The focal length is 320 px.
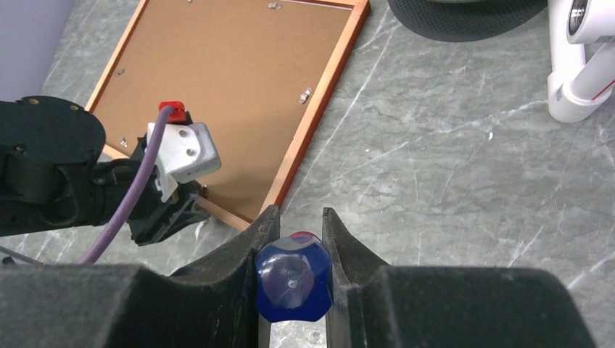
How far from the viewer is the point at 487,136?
32.6 centimetres

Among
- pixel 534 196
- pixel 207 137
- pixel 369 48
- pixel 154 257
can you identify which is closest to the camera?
pixel 207 137

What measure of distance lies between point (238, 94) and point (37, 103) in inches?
10.67

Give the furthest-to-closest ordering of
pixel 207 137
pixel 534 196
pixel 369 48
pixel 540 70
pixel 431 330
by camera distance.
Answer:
pixel 369 48
pixel 540 70
pixel 534 196
pixel 207 137
pixel 431 330

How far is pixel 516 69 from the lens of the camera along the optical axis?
331 mm

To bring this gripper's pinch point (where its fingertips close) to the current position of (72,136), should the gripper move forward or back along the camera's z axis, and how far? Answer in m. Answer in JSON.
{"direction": "forward", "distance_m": 0.065}

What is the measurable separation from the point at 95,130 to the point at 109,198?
74mm

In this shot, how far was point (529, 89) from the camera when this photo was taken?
12.67 inches

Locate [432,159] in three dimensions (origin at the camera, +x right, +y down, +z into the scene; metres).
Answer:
(0.129, -0.014, 0.340)

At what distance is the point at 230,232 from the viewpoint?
0.410 meters

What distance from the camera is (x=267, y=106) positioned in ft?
1.428

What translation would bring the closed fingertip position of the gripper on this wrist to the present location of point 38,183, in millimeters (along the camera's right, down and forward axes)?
(-179, -11, 59)

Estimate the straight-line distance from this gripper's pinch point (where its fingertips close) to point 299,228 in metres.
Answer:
0.233

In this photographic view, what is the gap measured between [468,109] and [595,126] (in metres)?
0.111

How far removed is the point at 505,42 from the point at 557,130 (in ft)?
0.366

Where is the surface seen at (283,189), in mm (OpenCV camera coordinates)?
(-37, 21, 385)

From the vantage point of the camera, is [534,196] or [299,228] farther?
[299,228]

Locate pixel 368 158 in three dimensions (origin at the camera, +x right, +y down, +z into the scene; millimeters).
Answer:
(64, -16, 367)

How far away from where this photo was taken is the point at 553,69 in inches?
11.95

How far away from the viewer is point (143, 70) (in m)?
0.540

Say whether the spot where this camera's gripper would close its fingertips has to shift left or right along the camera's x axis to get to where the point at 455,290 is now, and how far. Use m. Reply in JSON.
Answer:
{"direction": "right", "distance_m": 0.020}

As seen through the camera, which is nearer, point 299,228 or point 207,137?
point 207,137

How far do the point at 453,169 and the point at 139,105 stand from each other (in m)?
0.492

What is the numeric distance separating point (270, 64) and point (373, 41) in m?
0.147

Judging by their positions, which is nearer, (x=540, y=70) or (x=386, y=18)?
(x=540, y=70)

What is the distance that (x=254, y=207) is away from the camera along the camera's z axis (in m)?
0.405

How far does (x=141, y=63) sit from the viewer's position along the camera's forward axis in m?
0.546
